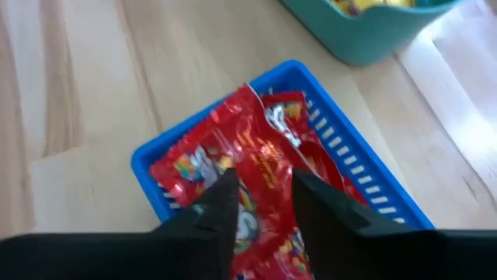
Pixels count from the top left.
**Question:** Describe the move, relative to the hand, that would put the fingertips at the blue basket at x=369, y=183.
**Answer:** 2.4 inches right, 0.8 inches down and 1.3 inches forward, gripper frame.

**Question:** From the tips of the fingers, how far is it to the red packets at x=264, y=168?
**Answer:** I estimate 0.6 inches.

